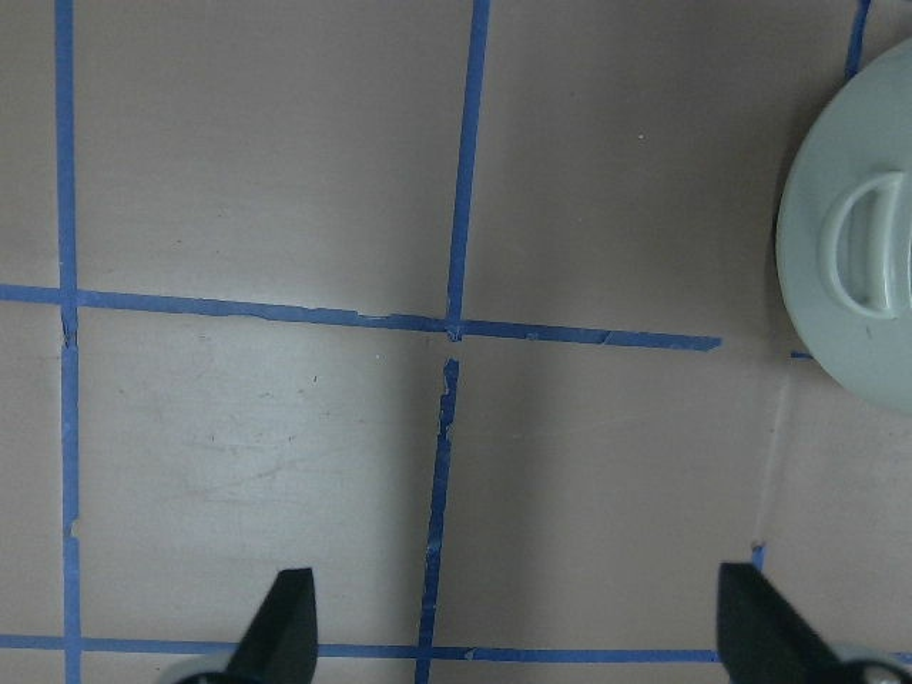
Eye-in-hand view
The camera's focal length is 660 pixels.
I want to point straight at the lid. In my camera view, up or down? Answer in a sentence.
Go up to aim at the lid.
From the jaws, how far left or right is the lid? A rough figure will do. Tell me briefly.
Best guess: 18 cm right.
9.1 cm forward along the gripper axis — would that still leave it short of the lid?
yes
